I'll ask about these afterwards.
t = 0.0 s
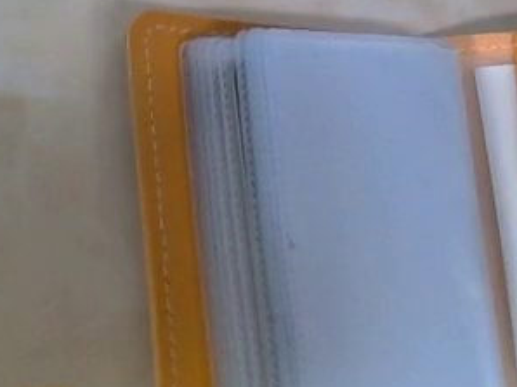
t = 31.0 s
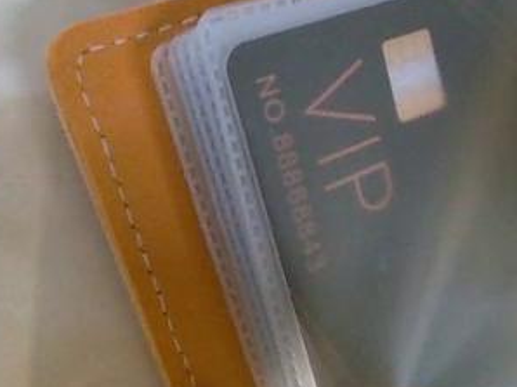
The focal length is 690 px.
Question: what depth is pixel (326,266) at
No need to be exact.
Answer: Pixel (326,266) lies at roughly 9 centimetres from the camera.

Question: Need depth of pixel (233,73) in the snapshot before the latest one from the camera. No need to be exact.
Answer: Seen from the camera, pixel (233,73) in the snapshot before the latest one lies at a depth of 13 centimetres.

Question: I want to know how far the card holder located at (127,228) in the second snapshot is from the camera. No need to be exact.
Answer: The z-distance from the camera to the card holder located at (127,228) in the second snapshot is 9 centimetres.

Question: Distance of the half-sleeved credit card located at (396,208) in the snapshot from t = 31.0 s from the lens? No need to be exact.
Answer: The range from the camera to the half-sleeved credit card located at (396,208) in the snapshot from t = 31.0 s is 9 centimetres.

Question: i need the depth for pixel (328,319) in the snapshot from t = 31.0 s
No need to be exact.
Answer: From the lens, pixel (328,319) in the snapshot from t = 31.0 s is about 9 centimetres away.

